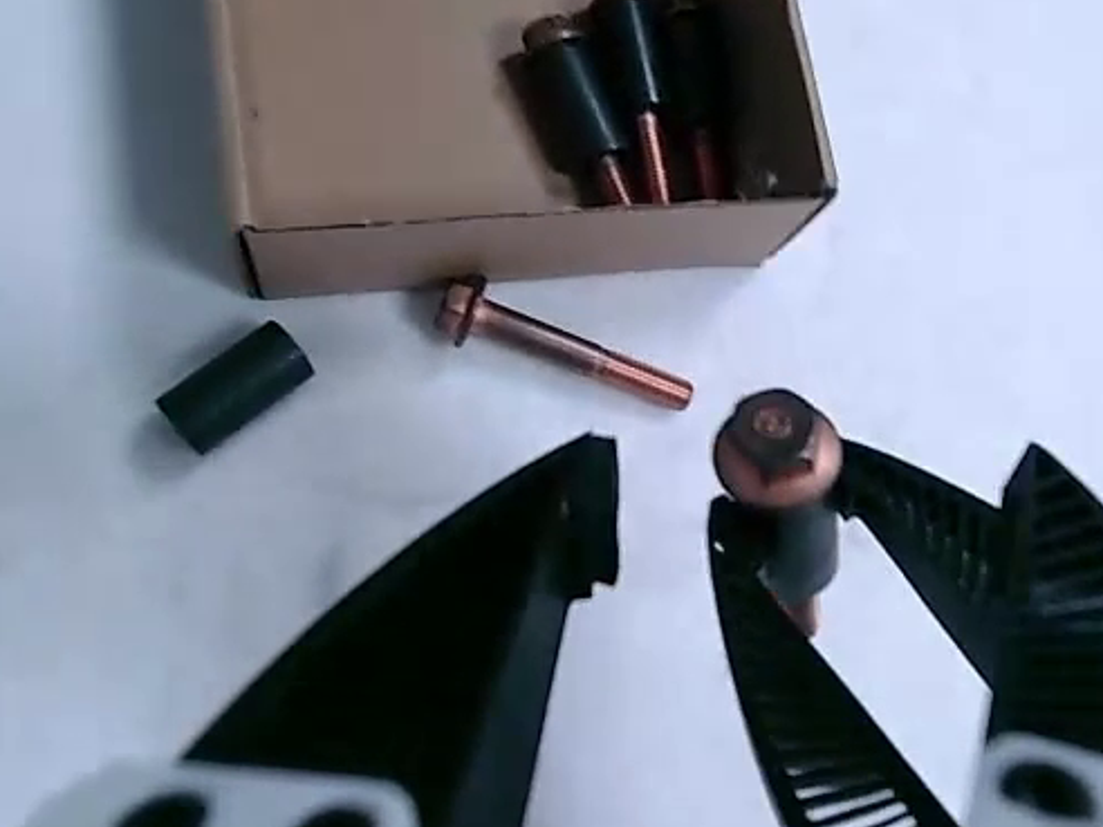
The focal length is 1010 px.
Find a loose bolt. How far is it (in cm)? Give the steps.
Position in the image: (570, 346)
Edge pixels: (442, 302), (667, 370)
Size in the image = √((667 - 442)² + (370 - 302)²) = 235 px
Real size ≈ 6.9 cm
Depth = focal length · real size / size in the image = 1010 · 6.9 / 235 = 29.7 cm
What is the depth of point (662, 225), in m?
0.28
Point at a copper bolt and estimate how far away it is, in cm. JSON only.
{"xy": [774, 451], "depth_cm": 16.6}
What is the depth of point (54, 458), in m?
0.25
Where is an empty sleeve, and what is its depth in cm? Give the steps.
Position in the image: (236, 386)
Edge pixels: (213, 356), (257, 416)
Size in the image = √((257 - 213)² + (416 - 356)²) = 74 px
Real size ≈ 1.9 cm
Depth = focal length · real size / size in the image = 1010 · 1.9 / 74 = 25.9 cm
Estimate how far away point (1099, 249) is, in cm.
37.0
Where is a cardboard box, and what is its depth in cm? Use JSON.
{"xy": [379, 32], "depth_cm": 31.4}
